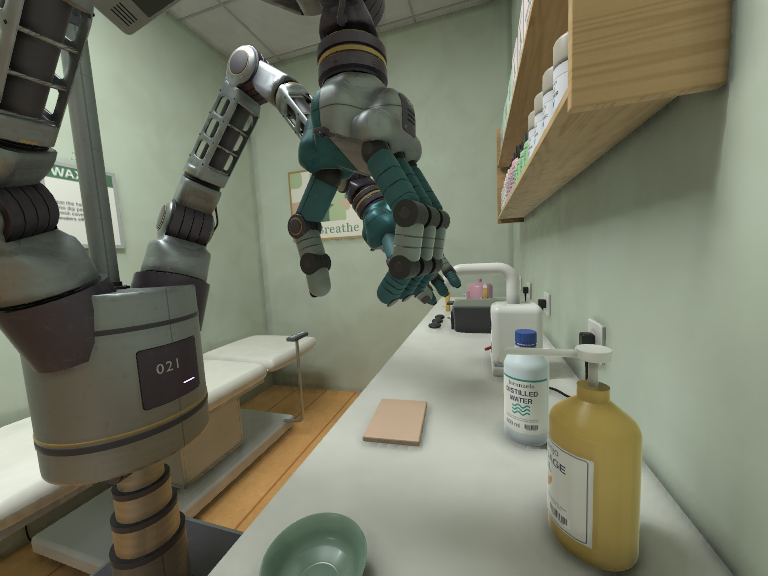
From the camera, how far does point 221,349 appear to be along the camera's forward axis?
2322 millimetres

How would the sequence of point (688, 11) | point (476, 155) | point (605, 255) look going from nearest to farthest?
point (688, 11) → point (605, 255) → point (476, 155)

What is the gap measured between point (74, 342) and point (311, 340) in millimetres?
1905

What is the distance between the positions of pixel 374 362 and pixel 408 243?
8.487 ft

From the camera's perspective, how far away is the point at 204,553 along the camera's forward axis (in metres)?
1.039

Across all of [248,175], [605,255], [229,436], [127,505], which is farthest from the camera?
[248,175]

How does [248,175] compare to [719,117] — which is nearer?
[719,117]

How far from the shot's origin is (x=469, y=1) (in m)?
2.189

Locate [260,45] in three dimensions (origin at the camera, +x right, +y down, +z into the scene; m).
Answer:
(-1.021, -2.005, 2.527)

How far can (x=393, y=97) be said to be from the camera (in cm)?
32.5

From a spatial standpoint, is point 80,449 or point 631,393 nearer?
point 631,393

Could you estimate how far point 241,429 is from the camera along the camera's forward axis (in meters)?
1.967

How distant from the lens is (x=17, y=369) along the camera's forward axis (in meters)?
1.420

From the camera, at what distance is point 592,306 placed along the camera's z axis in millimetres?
712

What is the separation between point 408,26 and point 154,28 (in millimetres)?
1789

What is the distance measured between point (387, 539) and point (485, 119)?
2.594 meters

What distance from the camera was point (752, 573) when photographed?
0.299 m

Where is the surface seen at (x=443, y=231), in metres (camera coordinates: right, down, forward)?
(0.072, -0.069, 0.371)

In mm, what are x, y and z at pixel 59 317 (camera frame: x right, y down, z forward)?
(-635, 58, 598)

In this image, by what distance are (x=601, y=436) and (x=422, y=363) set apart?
2.253 feet

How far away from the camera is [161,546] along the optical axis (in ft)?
2.685

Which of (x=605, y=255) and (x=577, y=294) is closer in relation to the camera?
(x=605, y=255)

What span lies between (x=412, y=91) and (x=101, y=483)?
3.301 m
